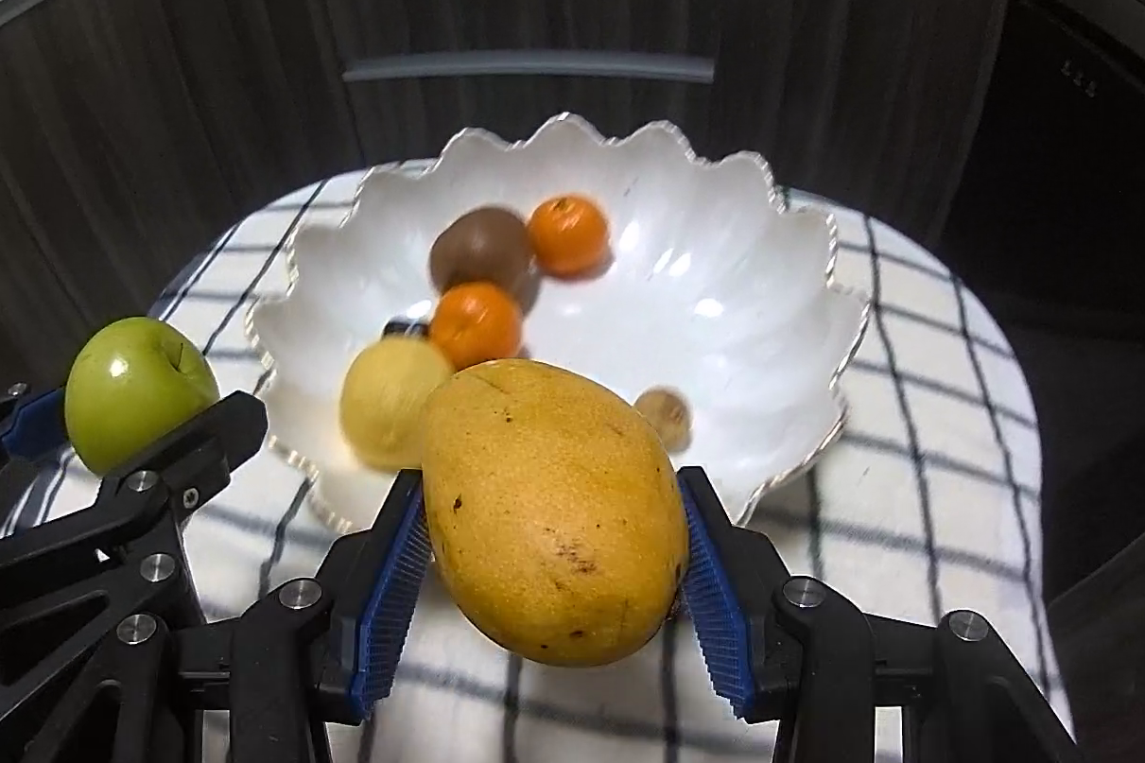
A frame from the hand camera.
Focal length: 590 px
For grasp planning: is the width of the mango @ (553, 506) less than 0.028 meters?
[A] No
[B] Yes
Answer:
A
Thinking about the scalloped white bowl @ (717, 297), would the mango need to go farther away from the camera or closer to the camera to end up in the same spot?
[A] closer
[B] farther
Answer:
B
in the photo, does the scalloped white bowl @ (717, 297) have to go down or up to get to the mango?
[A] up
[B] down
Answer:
B
